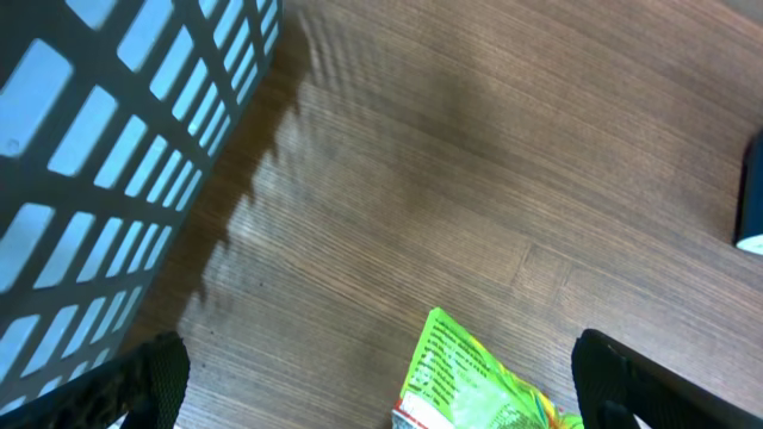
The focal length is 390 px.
Question: To line the tool tip up with the green packet, do you move up or down in the image?
A. down
B. up
Answer: A.

Question: How big is the sideways gap from the hand to the green packet, and which way?
A. 52 mm left
B. 52 mm right
Answer: B.

Question: What is the forward (approach-axis) distance from the jaw tips to the green packet?
A. 59 mm
B. 104 mm
Answer: B.

